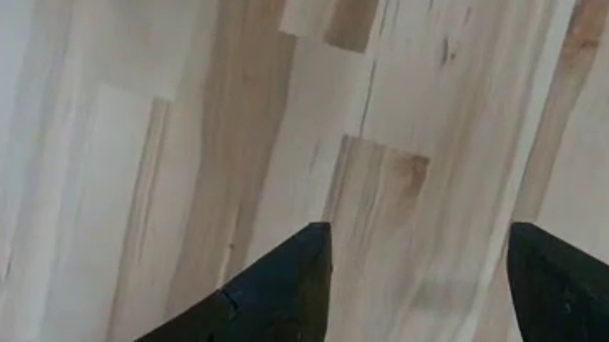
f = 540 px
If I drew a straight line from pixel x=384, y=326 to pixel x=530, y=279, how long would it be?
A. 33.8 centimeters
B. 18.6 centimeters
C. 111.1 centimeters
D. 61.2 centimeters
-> B. 18.6 centimeters
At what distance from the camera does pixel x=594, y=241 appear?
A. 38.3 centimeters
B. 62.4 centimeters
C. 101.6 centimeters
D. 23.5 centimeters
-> D. 23.5 centimeters
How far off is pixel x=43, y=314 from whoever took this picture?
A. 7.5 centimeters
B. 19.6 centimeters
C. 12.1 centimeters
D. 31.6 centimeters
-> D. 31.6 centimeters
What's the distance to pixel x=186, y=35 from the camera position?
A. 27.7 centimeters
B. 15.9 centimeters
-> A. 27.7 centimeters
